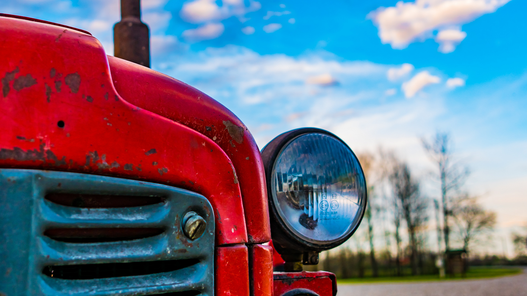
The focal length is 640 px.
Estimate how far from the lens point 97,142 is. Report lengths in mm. ~715 mm
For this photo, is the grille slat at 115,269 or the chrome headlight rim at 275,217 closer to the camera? the grille slat
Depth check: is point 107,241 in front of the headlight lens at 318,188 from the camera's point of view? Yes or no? yes
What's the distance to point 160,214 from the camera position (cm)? ~73.0 cm
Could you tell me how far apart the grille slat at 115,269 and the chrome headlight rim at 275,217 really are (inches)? ~10.6 in
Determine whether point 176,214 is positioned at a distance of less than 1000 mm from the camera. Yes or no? yes
